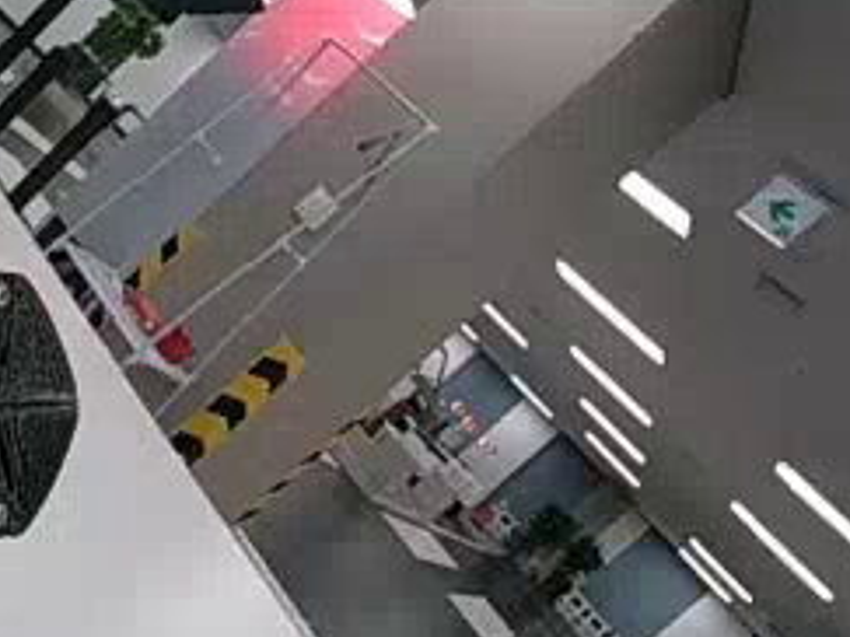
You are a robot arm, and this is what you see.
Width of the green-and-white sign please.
About 0.23 metres.
